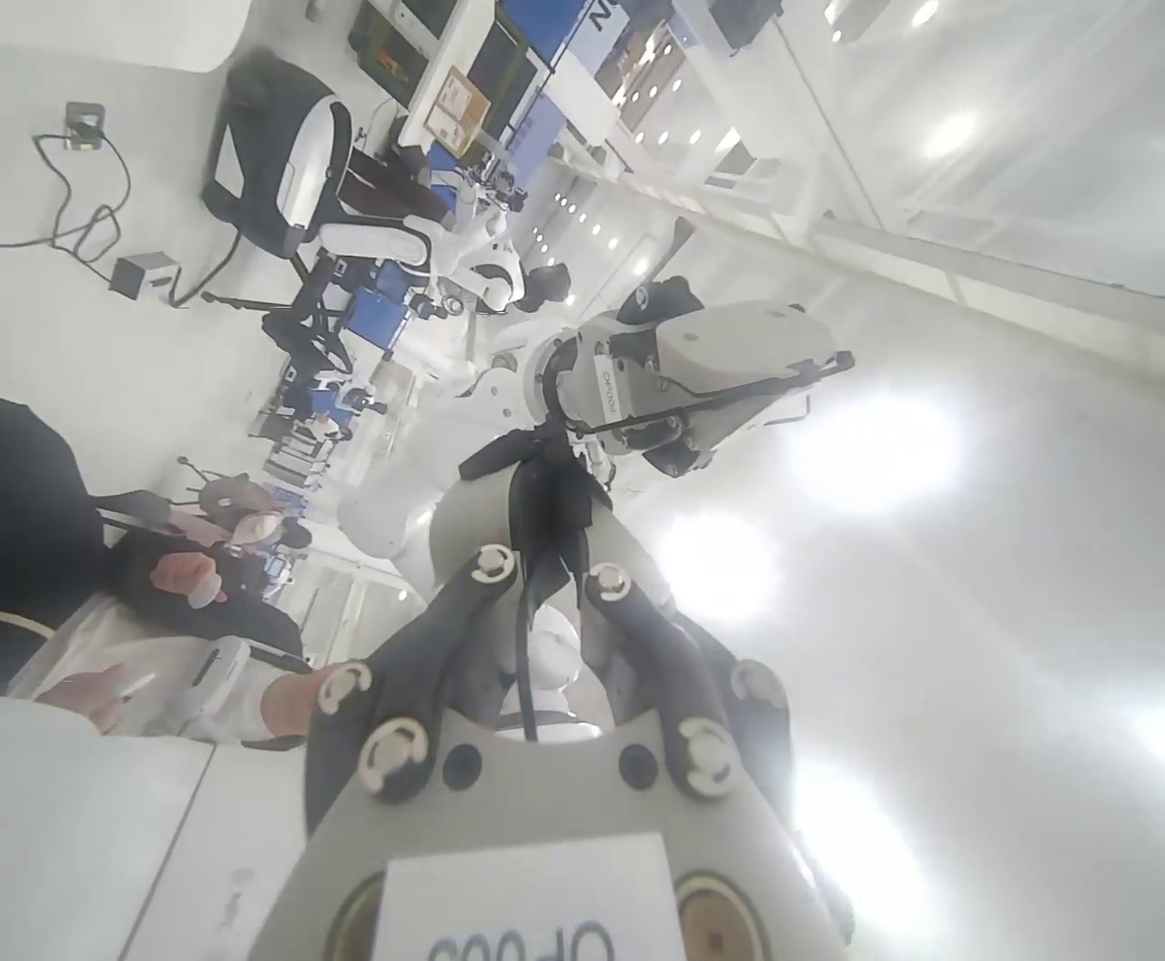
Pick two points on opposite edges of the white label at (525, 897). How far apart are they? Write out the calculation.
Real span ~ 3.4 cm
Endpoints: (382, 897), (673, 897)
Apparent span = 673 - 382 = 291 px
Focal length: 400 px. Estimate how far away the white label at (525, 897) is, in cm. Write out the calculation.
Depth = focal length * real span / apparent span = 400 * 3.4 / 291 = 4.7 cm
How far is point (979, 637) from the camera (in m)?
3.219
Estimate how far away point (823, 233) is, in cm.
474.9
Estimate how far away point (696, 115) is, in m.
5.740
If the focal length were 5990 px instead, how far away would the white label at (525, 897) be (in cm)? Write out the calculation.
Depth = focal length * real span / apparent span = 5990 * 3.4 / 291 = 70.0 cm
